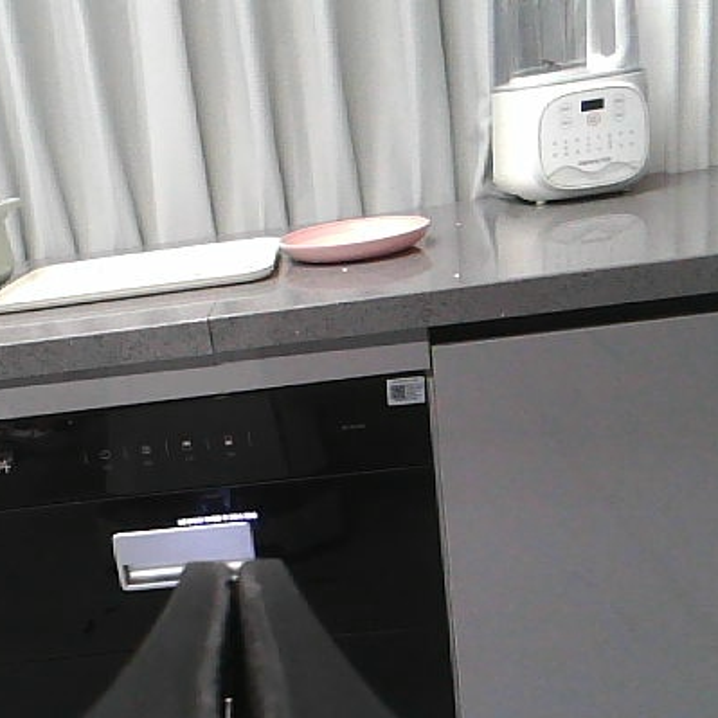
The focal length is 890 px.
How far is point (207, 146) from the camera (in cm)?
150.7
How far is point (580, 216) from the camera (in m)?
1.178
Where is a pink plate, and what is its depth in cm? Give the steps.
Position in the image: (333, 247)
Opposite edges: (283, 249), (426, 229)
Apparent size = sqrt((426 - 283)^2 + (249 - 229)^2) = 144 px
Physical size: about 17.8 cm
Distance = focal length * physical size / apparent size = 890 * 17.8 / 144 = 110.0 cm
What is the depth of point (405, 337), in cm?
93.6
